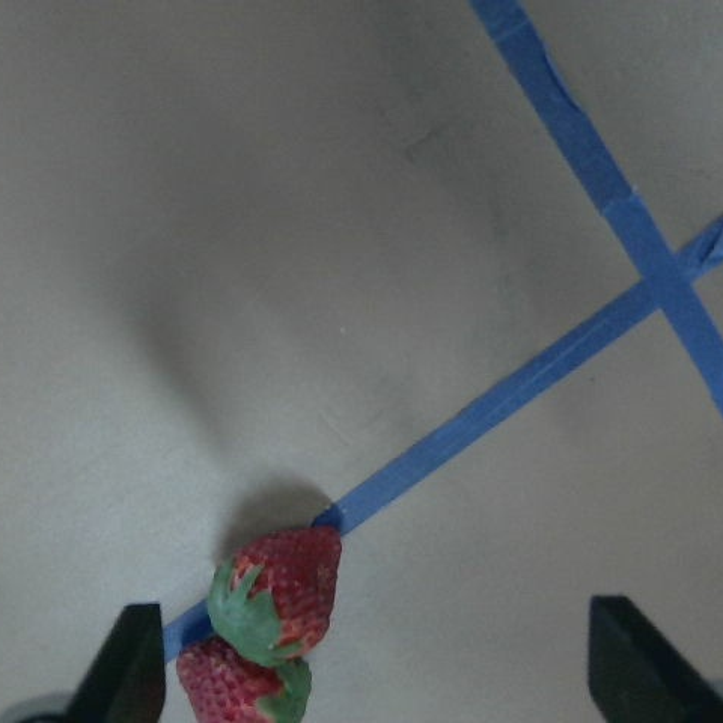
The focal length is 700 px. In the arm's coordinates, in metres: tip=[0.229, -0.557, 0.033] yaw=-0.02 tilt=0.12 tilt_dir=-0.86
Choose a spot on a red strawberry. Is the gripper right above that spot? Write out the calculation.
Red strawberry: at (271, 595)
Spot straight below the gripper: (352, 544)
Error right in the image ≈ -0.023 m
Error up in the image ≈ 0.002 m
Image right, in the arm's axes = (cos(yaw), sin(yaw)) = (cos(-0.02), sin(-0.02)) = (1.000, -0.020)
Image up, in the arm's axes = (-sin(yaw), cos(yaw)) = (0.020, 1.000)
Move = error right × image right + error up × image up = -0.023 × (1.000, -0.020) + 0.002 × (0.020, 1.000) = (-0.023, 0.002) m
Target = tip + move = (0.229, -0.557) + (-0.023, 0.002) = (0.206, -0.555) m
Distance to move = √((-0.023)² + 0.002²) = 0.023 m
Lined up (within 0.02 m)? 0.023 ≥ 0.02, so no
